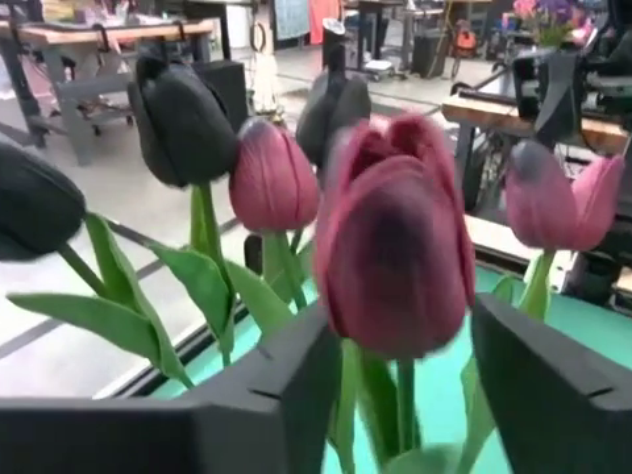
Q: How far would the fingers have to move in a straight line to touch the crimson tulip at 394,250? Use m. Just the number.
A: 0.029
